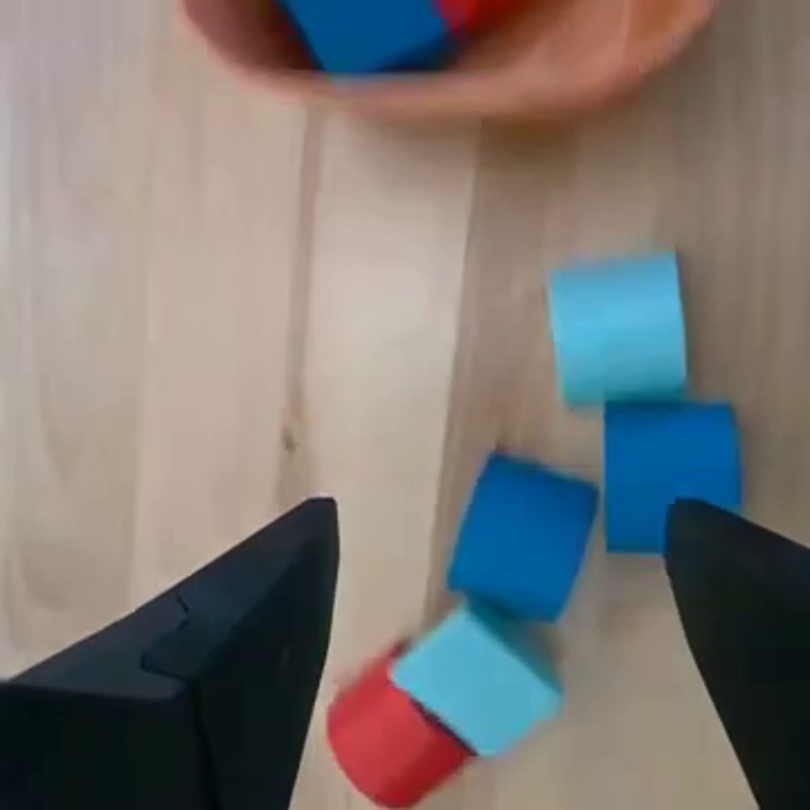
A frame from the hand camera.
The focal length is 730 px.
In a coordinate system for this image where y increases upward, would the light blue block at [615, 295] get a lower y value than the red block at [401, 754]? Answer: No.
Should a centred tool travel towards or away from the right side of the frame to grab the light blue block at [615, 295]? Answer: Towards.
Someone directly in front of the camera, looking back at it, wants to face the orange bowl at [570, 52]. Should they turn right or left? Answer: Left.
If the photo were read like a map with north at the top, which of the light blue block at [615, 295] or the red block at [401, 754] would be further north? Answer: The light blue block.
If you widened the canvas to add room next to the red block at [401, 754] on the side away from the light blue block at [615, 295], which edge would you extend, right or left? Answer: Left.
